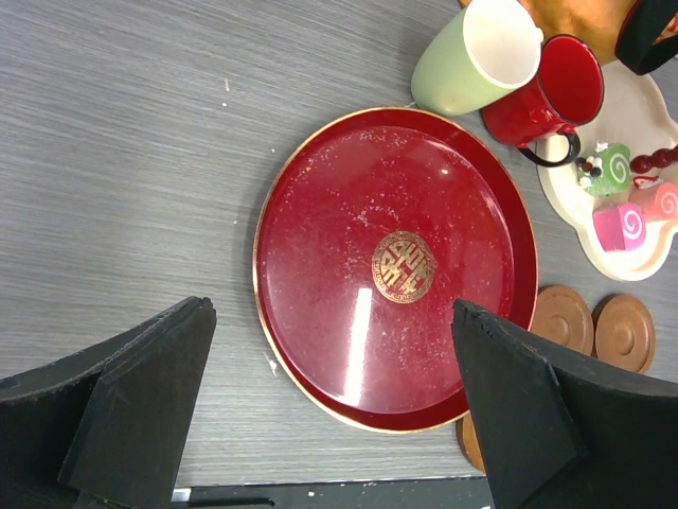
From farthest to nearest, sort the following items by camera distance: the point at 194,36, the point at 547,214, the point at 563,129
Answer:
the point at 547,214 > the point at 563,129 > the point at 194,36

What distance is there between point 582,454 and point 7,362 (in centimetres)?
35.4

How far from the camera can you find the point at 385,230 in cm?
40.1

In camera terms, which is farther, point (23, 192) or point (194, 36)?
point (194, 36)

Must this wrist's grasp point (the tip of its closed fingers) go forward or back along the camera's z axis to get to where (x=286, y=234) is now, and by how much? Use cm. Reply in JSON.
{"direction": "forward", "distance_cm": 21.6}

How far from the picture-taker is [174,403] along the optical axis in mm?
115

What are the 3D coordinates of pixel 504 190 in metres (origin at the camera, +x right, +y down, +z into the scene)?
(0.176, -0.071, 0.443)

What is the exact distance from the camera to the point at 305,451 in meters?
0.365

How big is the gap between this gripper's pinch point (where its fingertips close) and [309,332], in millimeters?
226

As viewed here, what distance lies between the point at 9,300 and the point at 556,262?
53.0cm

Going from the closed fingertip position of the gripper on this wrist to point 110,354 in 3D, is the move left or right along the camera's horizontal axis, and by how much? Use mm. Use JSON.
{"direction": "left", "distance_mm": 47}

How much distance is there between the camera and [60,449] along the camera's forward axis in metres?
0.067

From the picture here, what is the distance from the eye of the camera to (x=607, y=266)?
0.503 metres

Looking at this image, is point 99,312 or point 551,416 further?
point 99,312

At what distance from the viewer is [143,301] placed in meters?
0.324

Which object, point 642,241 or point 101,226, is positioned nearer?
point 101,226

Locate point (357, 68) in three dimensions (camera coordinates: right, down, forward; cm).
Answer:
(1.7, -18.4, 40.5)

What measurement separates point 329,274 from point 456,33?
0.227m

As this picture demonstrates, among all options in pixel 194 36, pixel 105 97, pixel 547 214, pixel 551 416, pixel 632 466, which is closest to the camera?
pixel 632 466

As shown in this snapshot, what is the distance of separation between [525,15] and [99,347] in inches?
16.02

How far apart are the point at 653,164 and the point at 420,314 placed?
35.7 centimetres

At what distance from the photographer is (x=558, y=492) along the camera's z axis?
81 mm

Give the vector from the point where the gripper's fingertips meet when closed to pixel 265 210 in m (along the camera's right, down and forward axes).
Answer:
(-0.058, -0.056, 0.193)

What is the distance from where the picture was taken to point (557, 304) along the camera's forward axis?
18.58 inches

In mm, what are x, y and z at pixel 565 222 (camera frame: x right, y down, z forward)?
(271, -42, 497)

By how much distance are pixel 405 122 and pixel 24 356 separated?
1.219ft

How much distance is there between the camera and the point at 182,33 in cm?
34.6
